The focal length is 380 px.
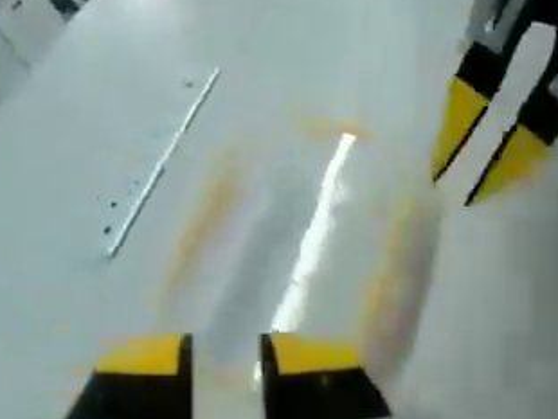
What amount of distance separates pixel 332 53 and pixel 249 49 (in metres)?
0.090

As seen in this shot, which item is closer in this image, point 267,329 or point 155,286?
point 267,329

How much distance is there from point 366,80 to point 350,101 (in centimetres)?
2.9

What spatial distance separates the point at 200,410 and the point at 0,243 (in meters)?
0.296

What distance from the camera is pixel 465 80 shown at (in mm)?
130

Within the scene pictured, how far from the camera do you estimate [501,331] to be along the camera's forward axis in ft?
0.741

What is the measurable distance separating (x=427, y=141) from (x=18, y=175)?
0.446 m

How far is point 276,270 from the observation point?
28.1cm

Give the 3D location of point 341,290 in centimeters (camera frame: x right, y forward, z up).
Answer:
(4.5, 26.5, -5.8)

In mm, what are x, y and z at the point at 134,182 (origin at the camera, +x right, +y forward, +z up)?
(-136, 340, 24)

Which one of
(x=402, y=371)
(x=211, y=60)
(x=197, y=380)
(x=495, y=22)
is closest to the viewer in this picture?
(x=495, y=22)

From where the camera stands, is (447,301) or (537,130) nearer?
(537,130)

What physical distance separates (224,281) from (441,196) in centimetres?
17.8

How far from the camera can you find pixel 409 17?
0.349 m

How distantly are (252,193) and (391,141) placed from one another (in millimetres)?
122

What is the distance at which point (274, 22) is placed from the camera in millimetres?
385

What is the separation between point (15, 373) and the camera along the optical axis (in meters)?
0.281

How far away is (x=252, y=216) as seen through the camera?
0.301 m

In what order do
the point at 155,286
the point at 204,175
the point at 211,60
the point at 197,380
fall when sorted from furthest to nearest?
the point at 211,60 > the point at 204,175 > the point at 155,286 > the point at 197,380

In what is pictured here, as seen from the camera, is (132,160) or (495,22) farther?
(132,160)

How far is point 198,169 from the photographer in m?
0.330

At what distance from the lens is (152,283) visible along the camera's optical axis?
0.296 metres

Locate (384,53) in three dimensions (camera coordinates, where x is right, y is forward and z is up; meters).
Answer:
(0.107, 0.338, 0.148)
